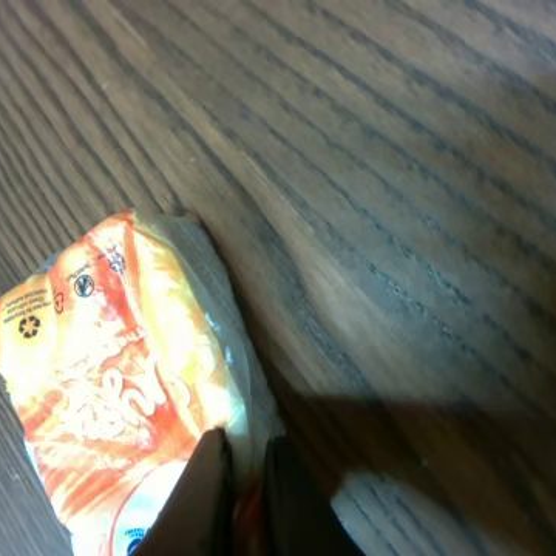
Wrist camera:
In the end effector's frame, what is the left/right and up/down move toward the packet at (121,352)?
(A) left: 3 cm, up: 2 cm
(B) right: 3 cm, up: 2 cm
(A) left: 3 cm, up: 2 cm
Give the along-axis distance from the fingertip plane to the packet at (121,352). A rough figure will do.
1 cm
